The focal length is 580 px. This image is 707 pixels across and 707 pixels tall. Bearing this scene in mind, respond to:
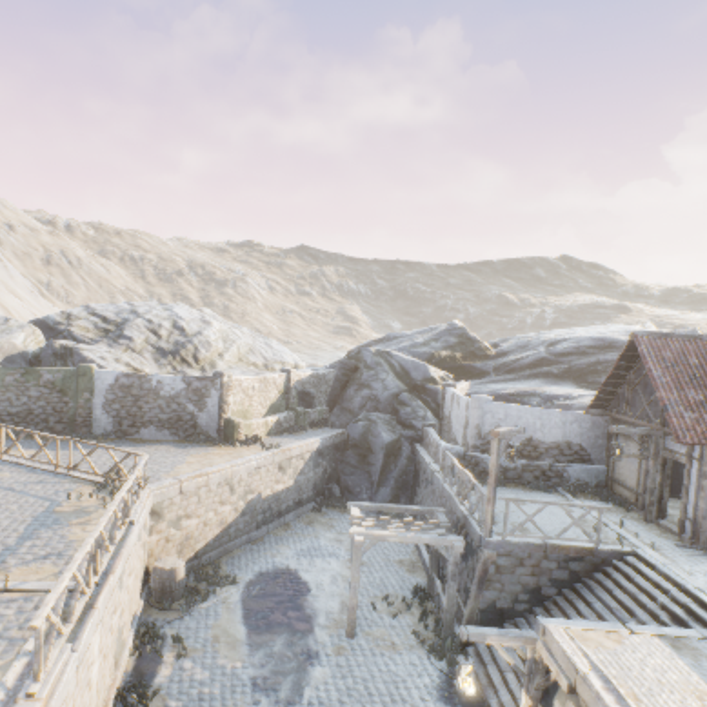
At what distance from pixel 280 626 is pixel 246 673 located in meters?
2.54

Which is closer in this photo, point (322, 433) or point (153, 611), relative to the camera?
point (153, 611)

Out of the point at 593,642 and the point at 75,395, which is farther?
the point at 75,395

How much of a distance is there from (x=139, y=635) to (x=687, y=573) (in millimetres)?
14311

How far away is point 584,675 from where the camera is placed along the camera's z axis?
31.3ft

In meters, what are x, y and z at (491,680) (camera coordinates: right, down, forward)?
(3.39, 8.17, 14.42)

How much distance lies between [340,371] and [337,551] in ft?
45.7

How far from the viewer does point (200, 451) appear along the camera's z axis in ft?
78.7

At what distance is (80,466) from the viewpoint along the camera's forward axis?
20048mm

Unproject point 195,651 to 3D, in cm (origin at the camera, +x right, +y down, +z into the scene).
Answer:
(-420, 791, 1486)

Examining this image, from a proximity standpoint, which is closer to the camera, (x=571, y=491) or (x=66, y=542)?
(x=66, y=542)

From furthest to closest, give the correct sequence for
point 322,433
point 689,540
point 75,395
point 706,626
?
point 322,433, point 75,395, point 689,540, point 706,626

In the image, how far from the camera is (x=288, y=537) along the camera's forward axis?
24005mm

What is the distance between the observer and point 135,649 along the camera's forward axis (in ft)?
47.6

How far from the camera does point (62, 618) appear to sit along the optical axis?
384 inches

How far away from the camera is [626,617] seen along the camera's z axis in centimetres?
1400

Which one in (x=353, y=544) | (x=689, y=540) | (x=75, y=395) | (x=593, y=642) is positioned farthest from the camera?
(x=75, y=395)

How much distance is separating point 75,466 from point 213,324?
2061 centimetres

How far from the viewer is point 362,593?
19.3 metres

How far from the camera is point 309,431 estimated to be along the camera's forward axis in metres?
31.0

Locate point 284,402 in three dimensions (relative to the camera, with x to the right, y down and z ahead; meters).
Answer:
(-3.88, 2.80, 31.77)

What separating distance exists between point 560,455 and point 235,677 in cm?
1474

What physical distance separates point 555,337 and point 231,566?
28648 millimetres
